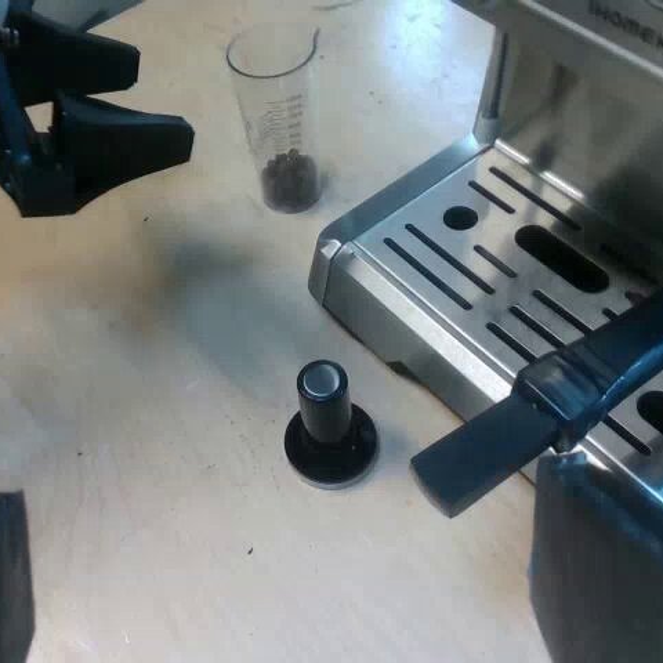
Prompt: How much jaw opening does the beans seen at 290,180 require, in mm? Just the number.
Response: 39

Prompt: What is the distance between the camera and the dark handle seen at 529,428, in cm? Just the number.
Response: 27.9

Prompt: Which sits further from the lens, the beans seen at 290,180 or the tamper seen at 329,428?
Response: beans

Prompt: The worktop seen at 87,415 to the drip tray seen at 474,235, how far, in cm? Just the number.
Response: 24.3

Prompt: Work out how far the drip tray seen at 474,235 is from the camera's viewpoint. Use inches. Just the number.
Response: 18.2

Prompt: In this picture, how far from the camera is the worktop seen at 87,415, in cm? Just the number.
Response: 49.7

